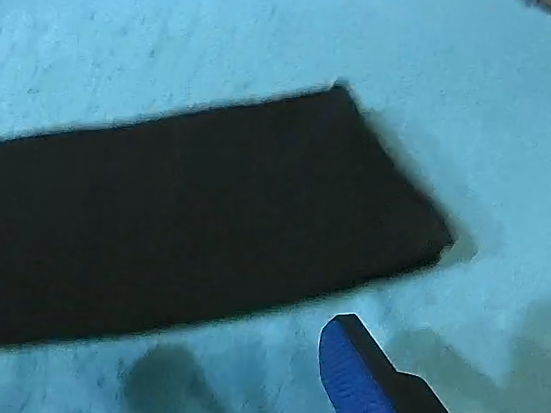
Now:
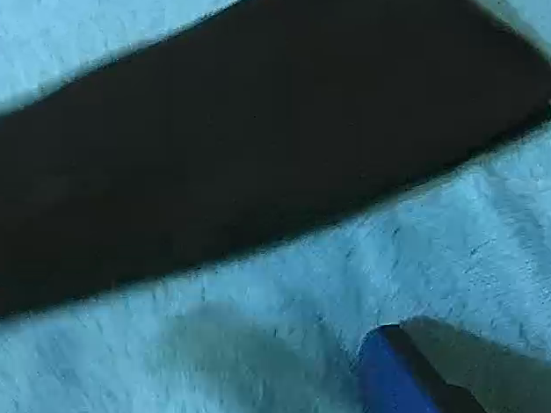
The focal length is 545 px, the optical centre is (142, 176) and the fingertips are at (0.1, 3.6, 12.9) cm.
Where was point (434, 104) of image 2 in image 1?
[346, 235]
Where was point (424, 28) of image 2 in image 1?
[348, 174]
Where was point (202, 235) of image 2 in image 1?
[130, 307]
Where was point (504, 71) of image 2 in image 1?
[405, 219]
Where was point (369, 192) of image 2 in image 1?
[278, 294]
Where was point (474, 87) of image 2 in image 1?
[382, 228]
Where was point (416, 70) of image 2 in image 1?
[335, 206]
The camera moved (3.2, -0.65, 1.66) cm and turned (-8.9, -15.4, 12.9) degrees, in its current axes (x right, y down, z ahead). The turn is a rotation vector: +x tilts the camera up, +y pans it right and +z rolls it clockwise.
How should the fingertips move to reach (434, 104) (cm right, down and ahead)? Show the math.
Match in image 1: (346, 235)
Lens distortion: too large to triangulate
Depth ~ 13.0 cm
Right of the camera ~ 7.8 cm
Down from the camera ~ -1.9 cm
From the fingertips = (right, down, depth) - fingertips = (7.8, -1.9, 13.0) - (0.1, 3.6, 12.9) = (7.7, -5.5, 0.1) cm
Is that point where the fingertips would close? no
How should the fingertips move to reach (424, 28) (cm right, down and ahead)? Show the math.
Match in image 1: (348, 174)
Lens distortion: too large to triangulate
Depth ~ 14.0 cm
Right of the camera ~ 8.2 cm
Down from the camera ~ -4.3 cm
From the fingertips = (right, down, depth) - fingertips = (8.2, -4.3, 14.0) - (0.1, 3.6, 12.9) = (8.1, -7.9, 1.1) cm
Is that point where the fingertips would close? no
